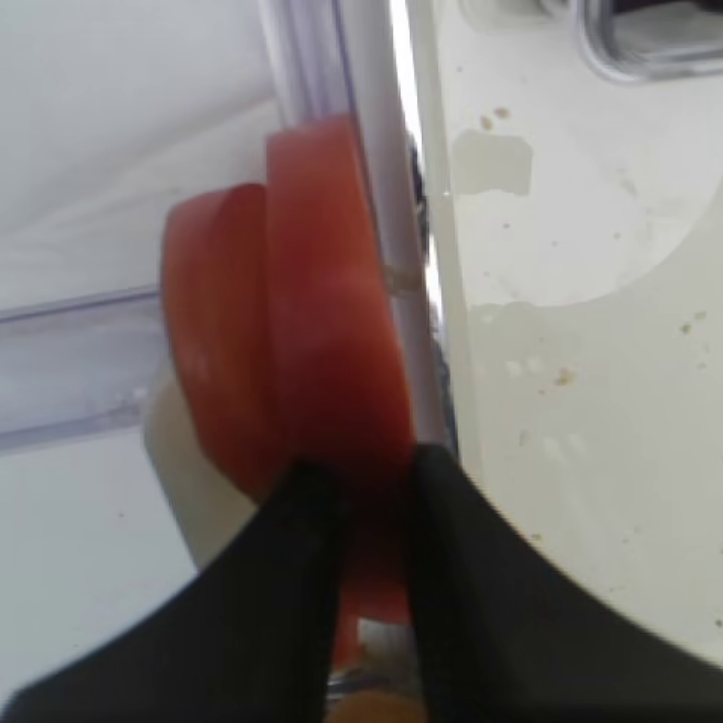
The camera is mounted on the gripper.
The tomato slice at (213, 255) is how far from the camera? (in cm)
It's roughly 10.8cm from the lens.

